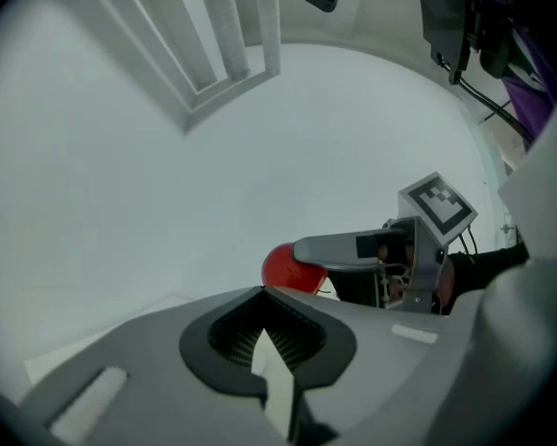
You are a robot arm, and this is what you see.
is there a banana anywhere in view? no, there isn't one
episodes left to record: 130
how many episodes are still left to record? 130 episodes
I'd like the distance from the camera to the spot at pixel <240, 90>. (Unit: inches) Approx. 24.2 inches
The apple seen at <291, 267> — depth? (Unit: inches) Approx. 5.1 inches
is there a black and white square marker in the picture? yes, there is
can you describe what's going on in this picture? a wide-angle wrist view looks over a pale white surface, with a grey gripper with a dark ribbed pad filling the bottom. a round red object sits near the middle, next to another grey gripper that has a black and white square marker on it. there's a white slatted object near the top and some dark gear and cables at the upper right.
